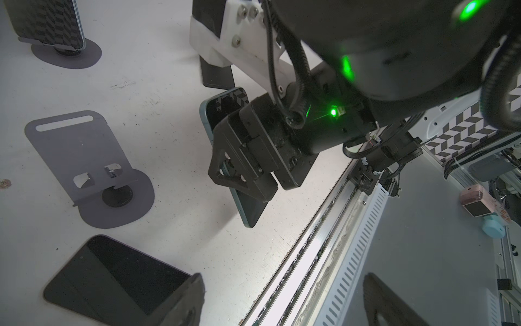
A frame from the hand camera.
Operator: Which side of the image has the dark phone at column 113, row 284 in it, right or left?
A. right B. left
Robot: B
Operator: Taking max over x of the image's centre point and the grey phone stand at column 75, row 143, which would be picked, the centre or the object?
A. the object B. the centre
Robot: B
